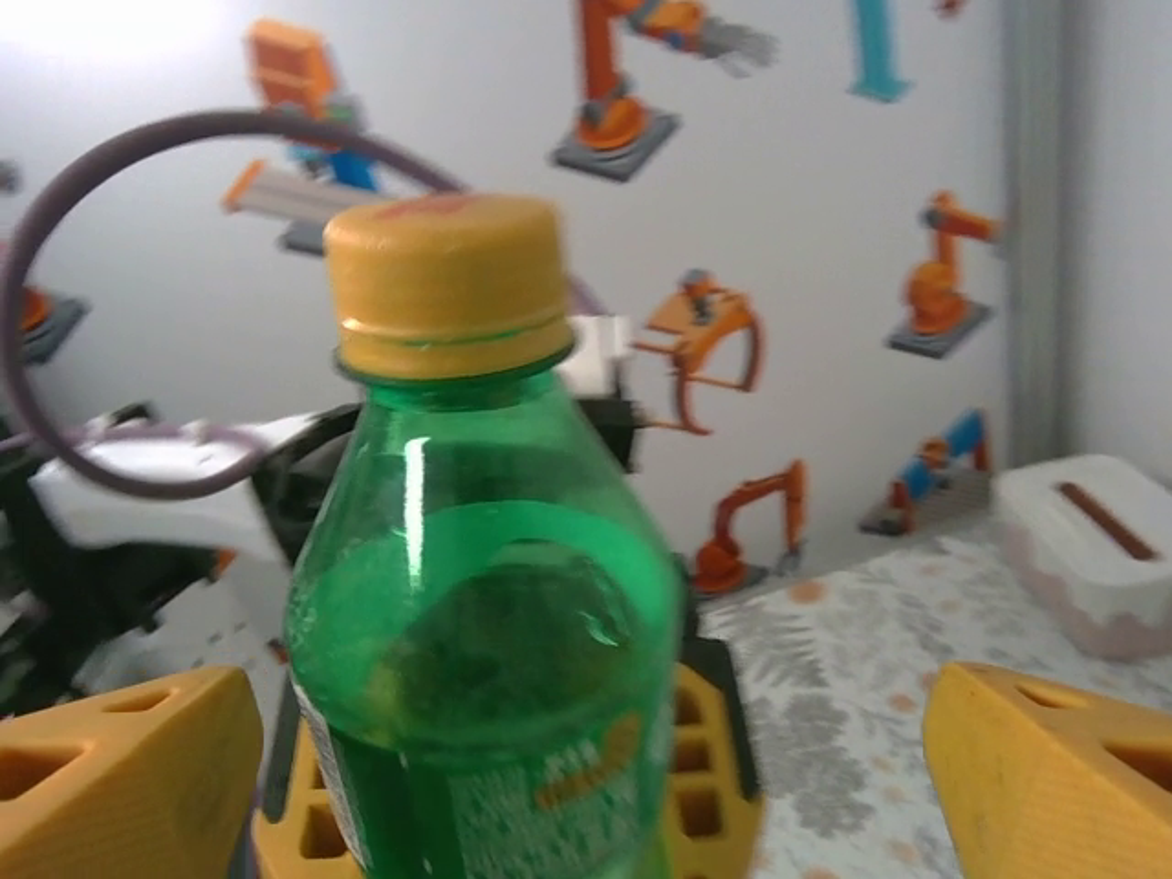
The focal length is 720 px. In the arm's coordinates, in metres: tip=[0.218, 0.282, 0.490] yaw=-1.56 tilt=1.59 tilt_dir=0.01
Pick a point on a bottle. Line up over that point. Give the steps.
Bottle: pixel (486, 623)
Going straight down, the gripper lands at: (592, 700)
Gap right in the picture ≈ -0.010 m
Gap up in the picture ≈ 0.001 m
Picture right, in the arm's axes = (cos(yaw), sin(yaw)) = (cos(-1.56), sin(-1.56)) = (0.011, -1.000)
Picture up, in the arm's axes = (-sin(yaw), cos(yaw)) = (1.000, 0.011)
Move = gap right × picture right + gap up × picture up = -0.010 × (0.011, -1.000) + 0.001 × (1.000, 0.011) = (0.001, 0.010) m
Goal = tip + move = (0.218, 0.282) + (0.001, 0.010) = (0.219, 0.292) m
Distance to move = √(0.001² + 0.010²) = 0.010 m
Lined up before moving (within 0.02 m)? 0.010 < 0.02, so yes
